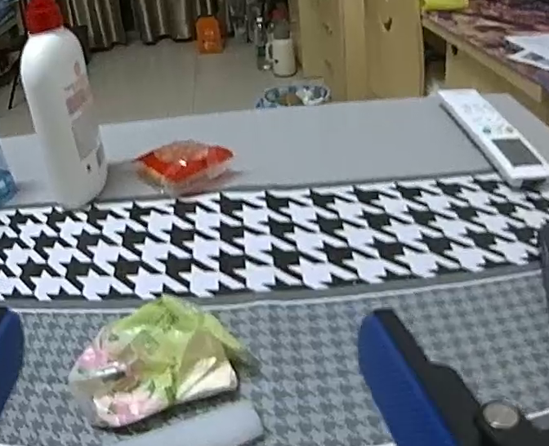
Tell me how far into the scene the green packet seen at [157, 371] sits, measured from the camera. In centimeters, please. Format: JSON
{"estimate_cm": 23.4}
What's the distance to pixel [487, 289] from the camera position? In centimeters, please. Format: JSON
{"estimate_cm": 29.7}
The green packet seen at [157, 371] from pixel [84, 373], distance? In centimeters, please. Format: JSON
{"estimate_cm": 3.6}
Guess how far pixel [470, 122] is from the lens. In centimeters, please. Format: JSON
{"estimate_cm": 45.4}
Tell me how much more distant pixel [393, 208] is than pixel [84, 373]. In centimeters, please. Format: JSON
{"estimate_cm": 14.9}
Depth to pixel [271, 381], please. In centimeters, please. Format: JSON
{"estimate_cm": 25.2}
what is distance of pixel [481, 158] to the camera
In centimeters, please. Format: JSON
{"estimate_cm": 43.2}
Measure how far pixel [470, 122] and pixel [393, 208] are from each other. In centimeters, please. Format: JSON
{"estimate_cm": 15.3}
